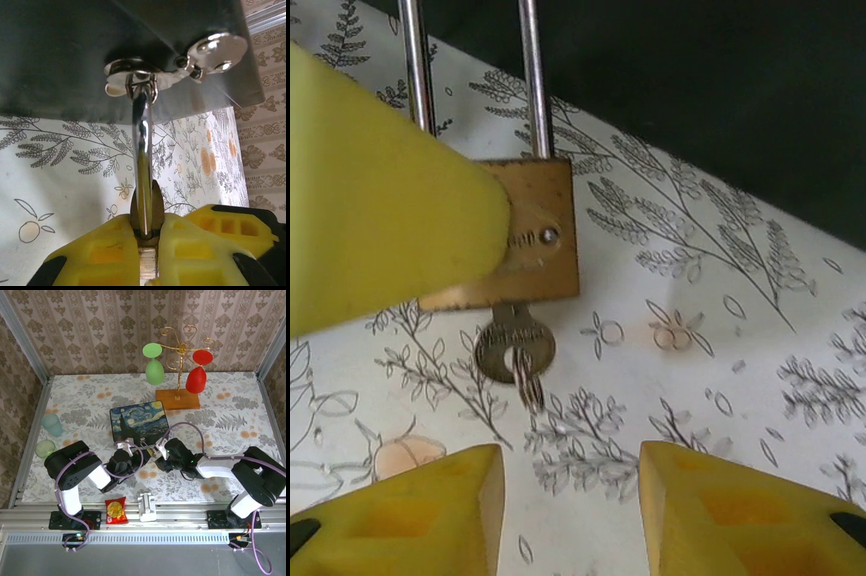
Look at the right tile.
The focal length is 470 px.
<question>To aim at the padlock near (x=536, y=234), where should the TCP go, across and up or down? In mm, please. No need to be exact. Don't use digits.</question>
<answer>left: six millimetres / up: forty-five millimetres</answer>
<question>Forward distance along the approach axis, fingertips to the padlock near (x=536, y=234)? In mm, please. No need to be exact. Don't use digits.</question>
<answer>nine millimetres</answer>
